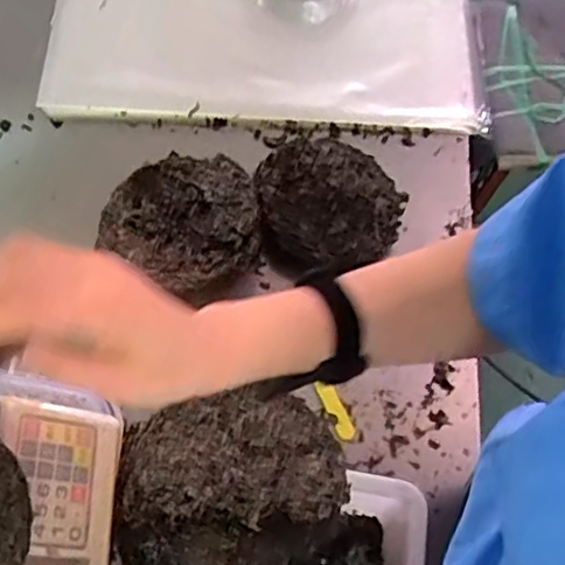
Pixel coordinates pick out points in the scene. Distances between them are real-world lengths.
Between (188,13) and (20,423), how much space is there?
710 mm

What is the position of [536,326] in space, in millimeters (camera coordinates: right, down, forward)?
(146, 27, 415)

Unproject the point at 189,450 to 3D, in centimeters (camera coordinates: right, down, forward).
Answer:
(-8.8, 15.9, 63.6)

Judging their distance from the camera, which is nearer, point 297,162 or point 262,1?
point 297,162

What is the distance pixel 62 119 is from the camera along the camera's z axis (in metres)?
1.00

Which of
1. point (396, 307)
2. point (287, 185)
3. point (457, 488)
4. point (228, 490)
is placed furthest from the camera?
point (287, 185)

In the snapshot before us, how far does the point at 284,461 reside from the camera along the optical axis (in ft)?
2.07

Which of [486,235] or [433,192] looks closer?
[486,235]

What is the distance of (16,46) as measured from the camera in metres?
1.07

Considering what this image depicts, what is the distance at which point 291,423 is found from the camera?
2.159ft

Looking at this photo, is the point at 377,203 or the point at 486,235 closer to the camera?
the point at 486,235

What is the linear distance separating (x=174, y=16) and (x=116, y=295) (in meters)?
0.81

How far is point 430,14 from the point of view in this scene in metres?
1.05

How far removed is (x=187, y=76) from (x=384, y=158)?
0.32 meters

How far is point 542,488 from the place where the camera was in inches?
13.26

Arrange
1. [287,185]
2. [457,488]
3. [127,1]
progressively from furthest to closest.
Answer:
1. [127,1]
2. [287,185]
3. [457,488]

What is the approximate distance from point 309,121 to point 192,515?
60.8 cm

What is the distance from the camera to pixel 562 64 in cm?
122.8

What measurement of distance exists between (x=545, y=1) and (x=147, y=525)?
1.04 meters

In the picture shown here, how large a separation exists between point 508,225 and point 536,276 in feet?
0.12

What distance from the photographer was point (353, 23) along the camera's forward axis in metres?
1.04

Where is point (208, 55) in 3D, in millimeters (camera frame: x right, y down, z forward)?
(-111, -328, 1035)

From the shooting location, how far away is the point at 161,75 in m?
1.06
